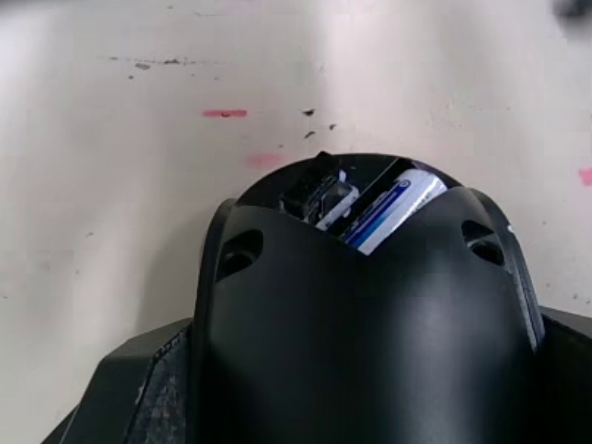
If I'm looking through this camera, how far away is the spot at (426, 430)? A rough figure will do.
Somewhere near 0.07 m.
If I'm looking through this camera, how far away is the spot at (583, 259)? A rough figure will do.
Somewhere near 0.12 m.
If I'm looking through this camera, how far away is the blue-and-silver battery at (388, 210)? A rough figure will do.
Somewhere near 0.10 m.
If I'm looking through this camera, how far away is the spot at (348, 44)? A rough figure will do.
Somewhere near 0.17 m.
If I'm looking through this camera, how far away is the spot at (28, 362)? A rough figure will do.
Somewhere near 0.11 m.
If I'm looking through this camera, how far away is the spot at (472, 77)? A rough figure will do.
Somewhere near 0.16 m.
